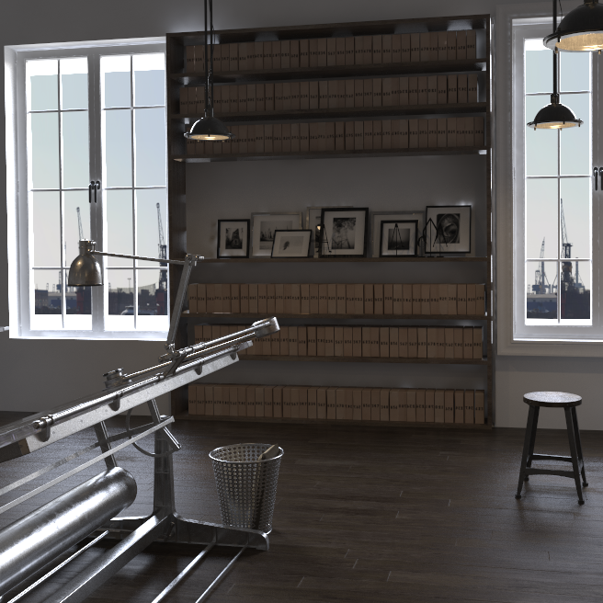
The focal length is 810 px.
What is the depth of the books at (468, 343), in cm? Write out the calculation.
Opposite edges: (468, 326), (468, 358)
Physical size ≈ 24.0 cm
Size in the image = 358 - 326 = 32 px
Distance = focal length × physical size / size in the image = 810 × 24.0 / 32 = 607.5 cm
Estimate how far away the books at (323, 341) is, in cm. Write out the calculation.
Opposite edges: (323, 326), (324, 356)
Physical size ≈ 23.3 cm
Size in the image = √((324 - 323)² + (356 - 326)²) = 30 px
Distance = focal length × physical size / size in the image = 810 × 23.3 / 30 = 629.1 cm
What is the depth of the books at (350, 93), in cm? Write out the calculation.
Opposite edges: (349, 79), (349, 108)
Physical size ≈ 22.0 cm
Size in the image = 108 - 79 = 29 px
Distance = focal length × physical size / size in the image = 810 × 22.0 / 29 = 614.5 cm
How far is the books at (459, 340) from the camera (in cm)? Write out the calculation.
Opposite edges: (458, 327), (458, 358)
Physical size ≈ 23.7 cm
Size in the image = 358 - 327 = 31 px
Distance = focal length × physical size / size in the image = 810 × 23.7 / 31 = 619.3 cm
